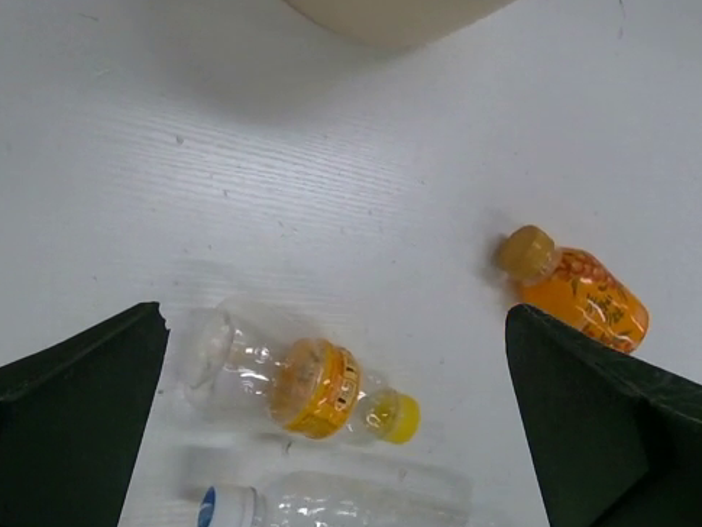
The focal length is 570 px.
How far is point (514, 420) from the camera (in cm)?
43.9
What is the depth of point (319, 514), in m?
0.360
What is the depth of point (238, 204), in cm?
34.8
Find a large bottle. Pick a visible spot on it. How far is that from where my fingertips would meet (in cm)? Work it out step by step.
Where the fingertips would meet: at (333, 314), depth ≈ 14.9 cm
Large bottle: at (262, 371), depth ≈ 34.6 cm
Ahead = object depth − fingertip depth = 34.6 − 14.9 = 19.7 cm
Right of the fingertips ≈ -5.1 cm
Down from the fingertips ≈ 5.6 cm
Distance = √(ahead² + right² + down²) = √(19.7² + (-5.1)² + 5.6²) = 21.1 cm
